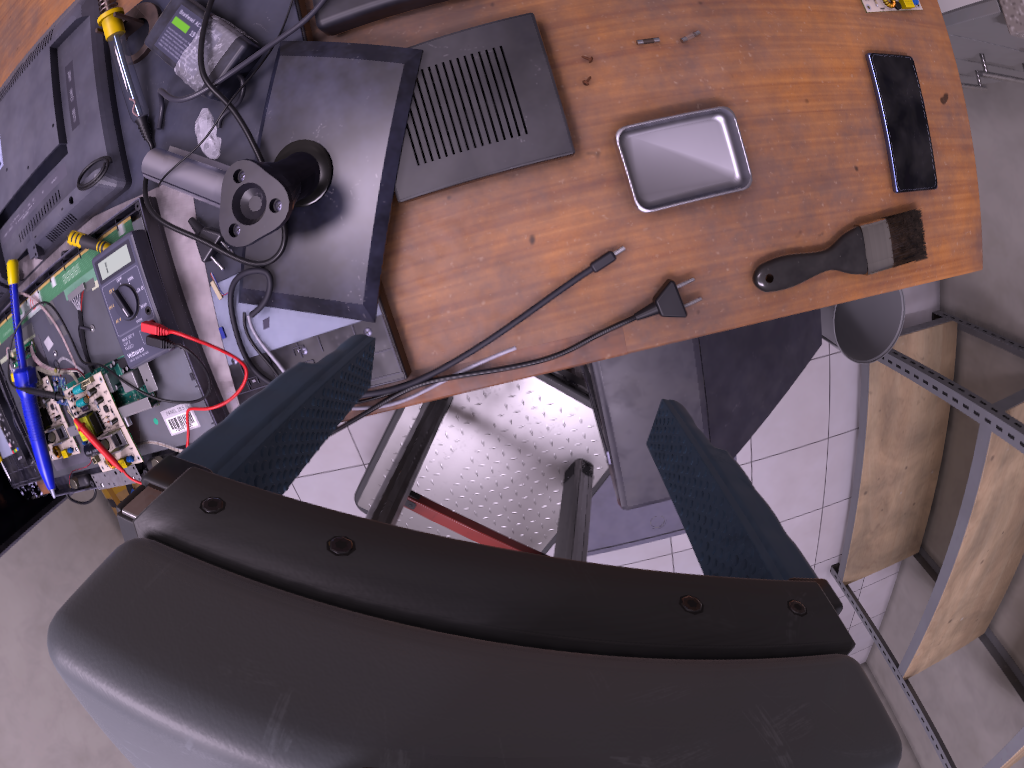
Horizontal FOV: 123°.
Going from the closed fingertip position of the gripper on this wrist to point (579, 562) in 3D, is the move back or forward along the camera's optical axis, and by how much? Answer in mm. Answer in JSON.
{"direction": "back", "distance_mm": 131}

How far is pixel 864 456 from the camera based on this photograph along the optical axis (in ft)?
3.963

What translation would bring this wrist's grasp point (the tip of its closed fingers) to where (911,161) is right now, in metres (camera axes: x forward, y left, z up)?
(0.116, -0.404, 0.230)

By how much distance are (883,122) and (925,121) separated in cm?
6.5

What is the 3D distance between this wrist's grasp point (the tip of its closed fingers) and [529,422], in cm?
90.0

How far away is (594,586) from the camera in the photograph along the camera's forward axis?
0.072 meters

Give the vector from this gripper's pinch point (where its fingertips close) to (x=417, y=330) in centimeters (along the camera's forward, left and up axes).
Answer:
(21.5, 8.7, 5.2)

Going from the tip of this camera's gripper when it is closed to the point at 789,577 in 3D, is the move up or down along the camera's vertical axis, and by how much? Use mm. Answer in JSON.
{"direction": "down", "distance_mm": 44}

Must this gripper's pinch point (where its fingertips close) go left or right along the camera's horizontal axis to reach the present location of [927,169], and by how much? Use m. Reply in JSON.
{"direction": "right", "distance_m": 0.431}

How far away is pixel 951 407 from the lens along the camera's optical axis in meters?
1.136

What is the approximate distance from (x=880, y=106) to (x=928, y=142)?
0.074 meters

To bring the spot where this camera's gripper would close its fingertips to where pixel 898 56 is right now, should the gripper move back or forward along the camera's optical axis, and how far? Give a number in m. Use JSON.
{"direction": "forward", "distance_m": 0.076}

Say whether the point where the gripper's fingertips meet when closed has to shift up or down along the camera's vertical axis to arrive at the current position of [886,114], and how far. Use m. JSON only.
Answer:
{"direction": "up", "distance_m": 0.269}

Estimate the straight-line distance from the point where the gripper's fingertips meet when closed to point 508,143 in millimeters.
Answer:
235

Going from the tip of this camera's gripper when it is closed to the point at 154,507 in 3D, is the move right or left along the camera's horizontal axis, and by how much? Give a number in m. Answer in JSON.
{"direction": "left", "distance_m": 0.061}

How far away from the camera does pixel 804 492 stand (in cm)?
137.3

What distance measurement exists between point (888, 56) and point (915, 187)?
13.9cm

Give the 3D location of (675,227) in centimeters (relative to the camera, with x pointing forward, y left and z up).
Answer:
(38.0, -14.1, 13.5)

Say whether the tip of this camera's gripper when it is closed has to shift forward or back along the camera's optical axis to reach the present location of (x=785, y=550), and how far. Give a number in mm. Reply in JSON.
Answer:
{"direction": "back", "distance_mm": 101}

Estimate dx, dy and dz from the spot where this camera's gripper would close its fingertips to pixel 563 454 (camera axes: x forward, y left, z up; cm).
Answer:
(92.2, -12.2, -16.6)
